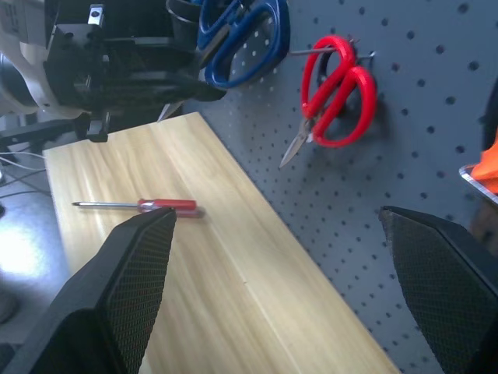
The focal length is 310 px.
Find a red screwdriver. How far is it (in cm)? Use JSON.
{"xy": [185, 208], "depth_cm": 44.9}
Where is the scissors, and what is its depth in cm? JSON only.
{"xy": [350, 75], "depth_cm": 22.7}
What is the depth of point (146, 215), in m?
0.090
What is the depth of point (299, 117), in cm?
34.9
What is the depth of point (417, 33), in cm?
20.8
